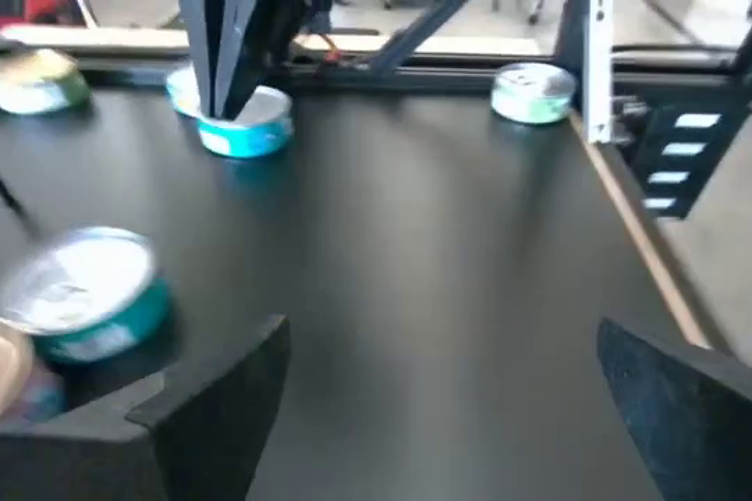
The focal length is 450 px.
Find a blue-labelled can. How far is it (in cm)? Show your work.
Location: (251, 137)
Edge pixels: (209, 149), (290, 106)
Span in pixels = √((290 − 209)² + (149 − 106)²) = 92 px
Actual span ≈ 8.4 cm
Depth = focal length × actual span / span in pixels = 450 × 8.4 / 92 = 41.1 cm
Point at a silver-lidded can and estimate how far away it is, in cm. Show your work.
Location: (535, 85)
Edge pixels: (492, 93), (574, 93)
Span in pixels = 574 − 492 = 82 px
Actual span ≈ 8.4 cm
Depth = focal length × actual span / span in pixels = 450 × 8.4 / 82 = 46.1 cm
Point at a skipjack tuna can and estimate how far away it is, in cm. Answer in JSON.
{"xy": [84, 297], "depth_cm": 25.2}
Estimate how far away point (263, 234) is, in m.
0.34
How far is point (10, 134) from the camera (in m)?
0.43
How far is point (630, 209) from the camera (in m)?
0.38
